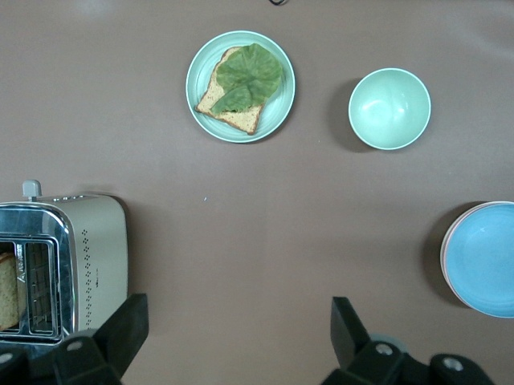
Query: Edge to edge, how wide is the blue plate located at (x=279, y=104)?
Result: 19.9 cm.
